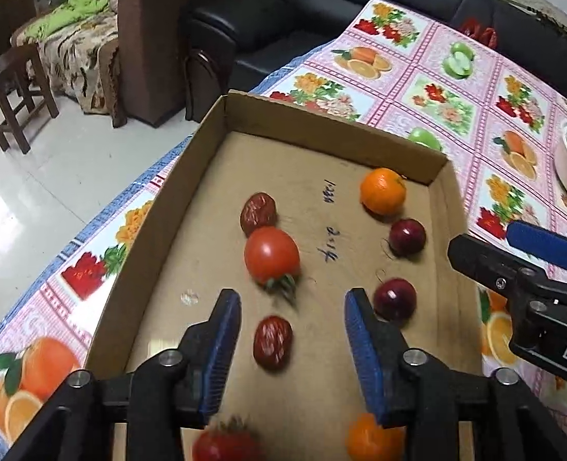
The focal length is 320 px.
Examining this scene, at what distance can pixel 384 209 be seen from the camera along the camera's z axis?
0.740ft

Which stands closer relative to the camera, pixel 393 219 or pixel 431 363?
pixel 431 363

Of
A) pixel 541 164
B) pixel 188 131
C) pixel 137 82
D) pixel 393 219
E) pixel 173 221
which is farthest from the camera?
pixel 188 131

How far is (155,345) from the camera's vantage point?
0.165 meters

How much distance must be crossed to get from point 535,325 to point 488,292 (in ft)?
0.547

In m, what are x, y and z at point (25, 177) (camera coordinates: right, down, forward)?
(-1.255, -0.235, 1.148)

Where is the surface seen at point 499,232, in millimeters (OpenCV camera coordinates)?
(207, 4, 254)

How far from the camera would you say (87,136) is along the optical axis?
130.8 cm

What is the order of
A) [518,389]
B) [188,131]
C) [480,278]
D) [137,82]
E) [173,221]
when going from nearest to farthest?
1. [518,389]
2. [480,278]
3. [173,221]
4. [137,82]
5. [188,131]

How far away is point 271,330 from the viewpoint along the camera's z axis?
0.537 ft

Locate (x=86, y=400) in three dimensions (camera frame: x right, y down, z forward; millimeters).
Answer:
(-49, 43, 60)

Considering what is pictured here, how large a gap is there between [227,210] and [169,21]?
3.879 ft

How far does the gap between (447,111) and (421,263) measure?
0.234 meters

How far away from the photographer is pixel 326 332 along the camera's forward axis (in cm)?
18.4

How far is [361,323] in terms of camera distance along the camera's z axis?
97mm

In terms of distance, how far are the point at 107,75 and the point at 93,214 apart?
626mm

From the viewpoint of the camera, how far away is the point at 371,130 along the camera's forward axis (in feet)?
0.797

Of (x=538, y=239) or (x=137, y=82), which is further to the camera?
(x=137, y=82)

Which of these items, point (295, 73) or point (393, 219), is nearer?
point (393, 219)

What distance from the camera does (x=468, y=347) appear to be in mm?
164

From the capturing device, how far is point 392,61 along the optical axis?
382 mm

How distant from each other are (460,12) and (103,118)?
5.784ft

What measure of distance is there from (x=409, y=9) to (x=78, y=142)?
1.667 m
